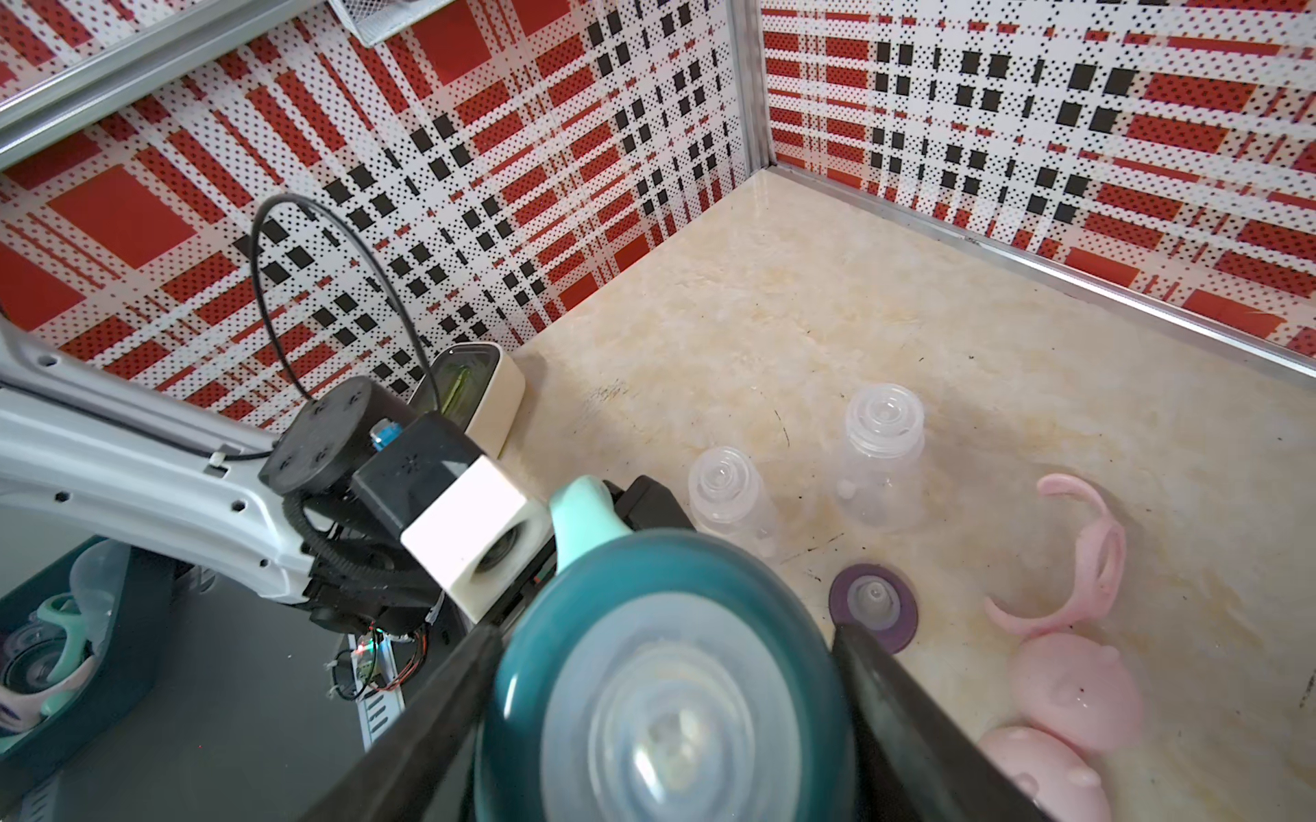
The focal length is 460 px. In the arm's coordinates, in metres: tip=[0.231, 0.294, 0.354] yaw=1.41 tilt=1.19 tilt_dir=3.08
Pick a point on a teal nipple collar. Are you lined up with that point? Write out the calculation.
Teal nipple collar: pixel (542, 640)
Going straight down, the gripper lands at: (665, 667)
Offset right in the image ≈ -0.015 m
Offset up in the image ≈ -0.001 m
Image right, in the arm's axes = (cos(yaw), sin(yaw)) = (cos(1.41), sin(1.41)) = (0.160, 0.987)
Image up, in the arm's axes = (-sin(yaw), cos(yaw)) = (-0.987, 0.160)
Move = offset right × image right + offset up × image up = -0.015 × (0.160, 0.987) + (-0.001) × (-0.987, 0.160) = (-0.001, -0.015) m
Goal = tip + move = (0.231, 0.294) + (-0.001, -0.015) = (0.230, 0.279) m
Distance to move = √((-0.001)² + (-0.015)²) = 0.015 m
Lined up (within 0.02 m)? 0.015 < 0.02, so yes
